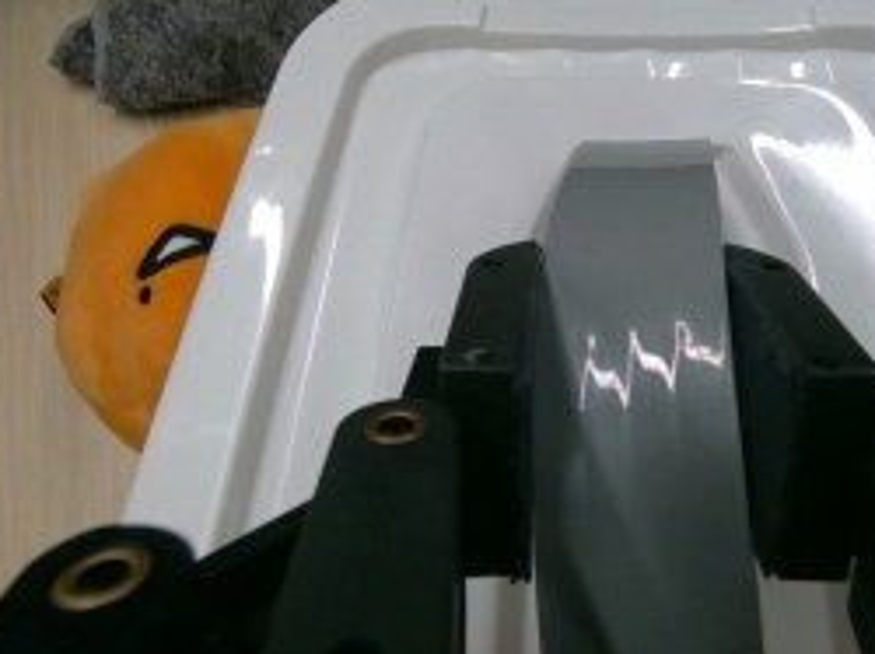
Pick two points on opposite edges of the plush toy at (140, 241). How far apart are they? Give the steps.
Actual size ≈ 10.1 cm
Edges: (85, 397), (182, 123)
Size in the image = √((182 − 85)² + (397 − 123)²) = 291 px
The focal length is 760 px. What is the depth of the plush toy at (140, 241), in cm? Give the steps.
Distance = focal length × actual size / size in the image = 760 × 10.1 / 291 = 26.4 cm
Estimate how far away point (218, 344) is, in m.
0.124
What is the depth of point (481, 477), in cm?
7.4
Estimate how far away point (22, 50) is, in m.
0.441
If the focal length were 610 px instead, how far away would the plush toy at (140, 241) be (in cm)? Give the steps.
Distance = focal length × actual size / size in the image = 610 × 10.1 / 291 = 21.2 cm
